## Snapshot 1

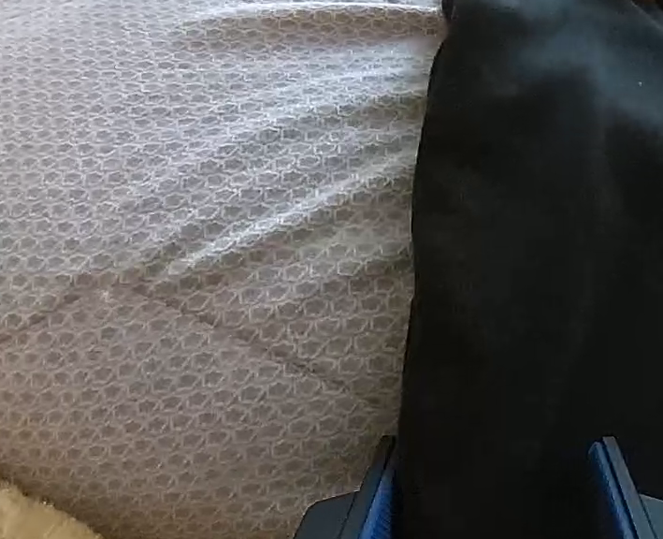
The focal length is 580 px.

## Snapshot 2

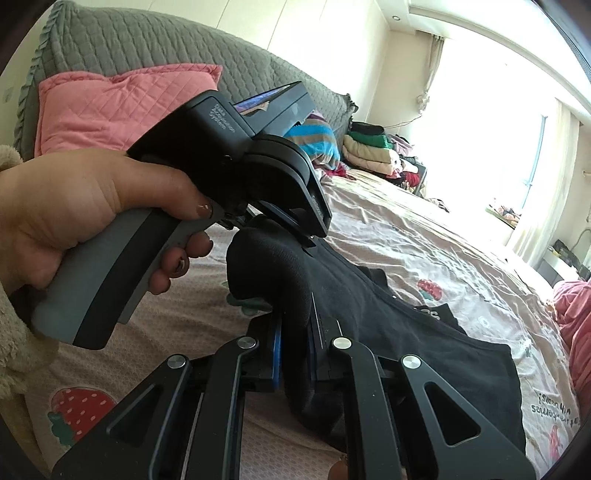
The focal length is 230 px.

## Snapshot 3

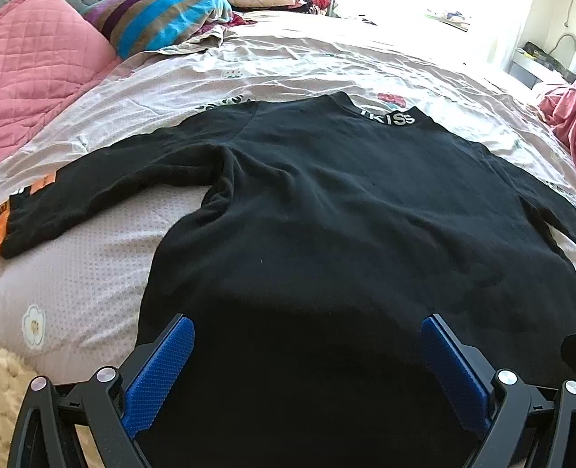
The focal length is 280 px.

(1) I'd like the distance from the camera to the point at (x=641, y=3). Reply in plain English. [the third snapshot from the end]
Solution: Around 0.191 m.
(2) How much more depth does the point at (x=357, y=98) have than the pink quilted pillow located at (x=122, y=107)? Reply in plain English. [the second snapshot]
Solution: About 1.711 m further away.
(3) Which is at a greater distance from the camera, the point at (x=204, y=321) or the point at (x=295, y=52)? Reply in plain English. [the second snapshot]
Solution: That would be the point at (x=295, y=52).
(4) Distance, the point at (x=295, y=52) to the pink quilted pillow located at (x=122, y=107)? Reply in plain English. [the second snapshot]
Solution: I'd say 1.309 m.
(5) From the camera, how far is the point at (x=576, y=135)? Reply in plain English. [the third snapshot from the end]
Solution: Somewhere near 0.122 m.
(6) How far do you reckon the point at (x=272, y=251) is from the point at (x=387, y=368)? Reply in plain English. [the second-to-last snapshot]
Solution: About 0.068 m, straight-line.
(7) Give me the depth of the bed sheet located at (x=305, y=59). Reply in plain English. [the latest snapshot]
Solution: Its depth is about 0.529 m.
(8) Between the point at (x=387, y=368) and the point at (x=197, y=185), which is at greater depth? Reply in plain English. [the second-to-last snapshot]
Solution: Looks like the point at (x=197, y=185).
